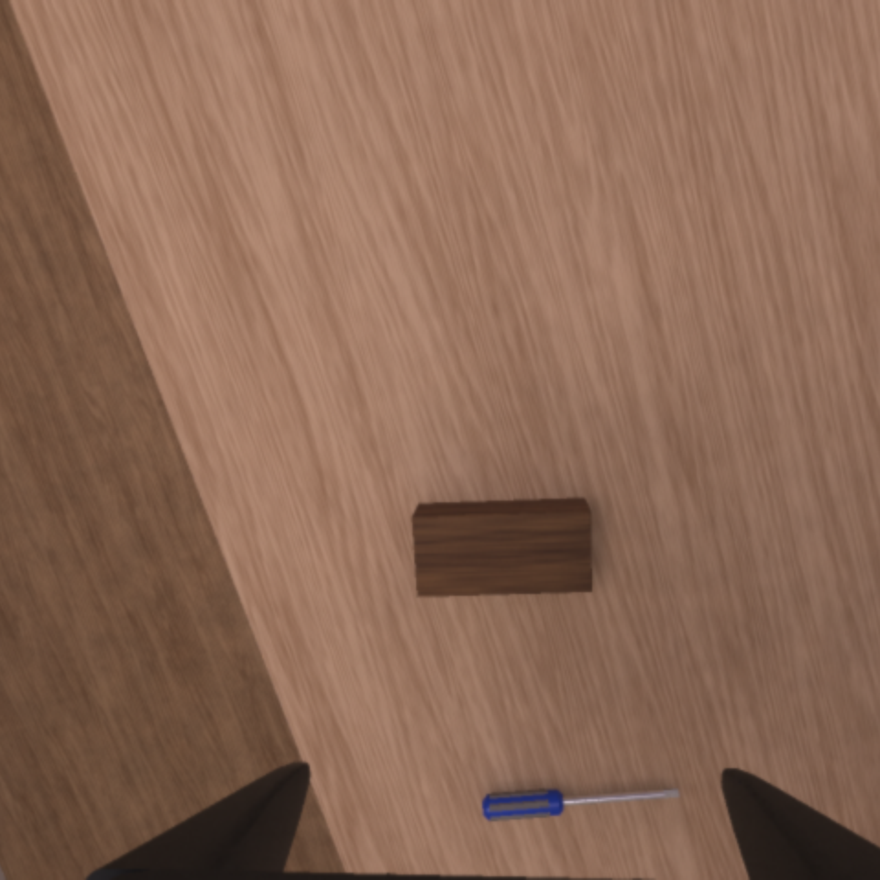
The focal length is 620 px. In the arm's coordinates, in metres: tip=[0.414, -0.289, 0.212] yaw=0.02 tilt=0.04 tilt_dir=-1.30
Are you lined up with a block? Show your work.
Block: pixel (503, 547)
Where the gripper would land: (508, 486)
Error right in the image ≈ -0.003 m
Error up in the image ≈ -0.030 m
Image right, in the arm's axes = (cos(yaw), sin(yaw)) = (cos(0.02), sin(0.02)) = (1.000, 0.020)
Image up, in the arm's axes = (-sin(yaw), cos(yaw)) = (-0.020, 1.000)
Move = error right * image right + error up * image up = -0.003 * (1.000, 0.020) + (-0.030) * (-0.020, 1.000) = (-0.002, -0.030) m
Target = tip + move = (0.414, -0.289) + (-0.002, -0.030) = (0.412, -0.319) m
Length of the move = sqrt((-0.002)^2 + (-0.030)^2) = 0.030 m
Lined up (within 0.02 m)? 0.030 >= 0.02, so no
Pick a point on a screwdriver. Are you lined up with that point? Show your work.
Screwdriver: pixel (554, 802)
Where the gripper would land: (508, 486)
Error right in the image ≈ 0.032 m
Error up in the image ≈ -0.218 m
Image right, in the arm's axes = (cos(yaw), sin(yaw)) = (cos(0.02), sin(0.02)) = (1.000, 0.020)
Image up, in the arm's axes = (-sin(yaw), cos(yaw)) = (-0.020, 1.000)
Move = error right * image right + error up * image up = 0.032 * (1.000, 0.020) + (-0.218) * (-0.020, 1.000) = (0.036, -0.217) m
Target = tip + move = (0.414, -0.289) + (0.036, -0.217) = (0.450, -0.506) m
Length of the move = sqrt(0.036^2 + (-0.217)^2) = 0.220 m
Lined up (within 0.02 m)? 0.220 >= 0.02, so no
